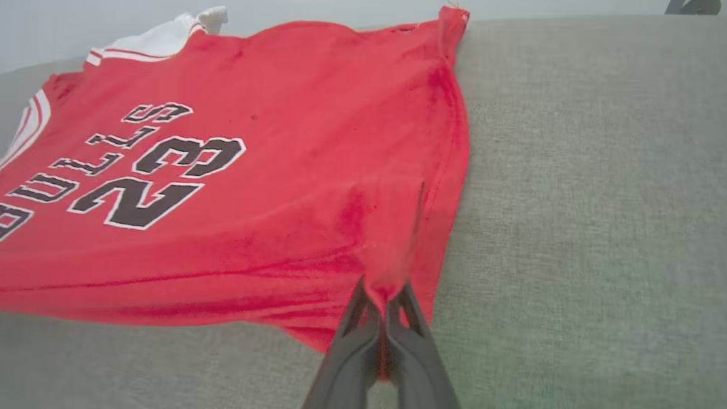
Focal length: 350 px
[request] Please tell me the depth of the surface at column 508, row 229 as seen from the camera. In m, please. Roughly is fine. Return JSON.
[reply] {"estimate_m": 0.18}
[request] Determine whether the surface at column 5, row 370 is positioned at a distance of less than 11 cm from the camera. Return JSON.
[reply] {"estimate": false}
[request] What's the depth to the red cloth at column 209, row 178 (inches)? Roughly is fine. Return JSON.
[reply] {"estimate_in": 9}
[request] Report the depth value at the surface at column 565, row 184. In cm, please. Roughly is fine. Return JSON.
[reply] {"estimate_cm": 19}
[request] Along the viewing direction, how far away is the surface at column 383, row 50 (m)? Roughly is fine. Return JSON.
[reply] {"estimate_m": 0.29}
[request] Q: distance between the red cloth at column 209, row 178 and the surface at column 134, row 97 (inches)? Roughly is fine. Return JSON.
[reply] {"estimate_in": 7}
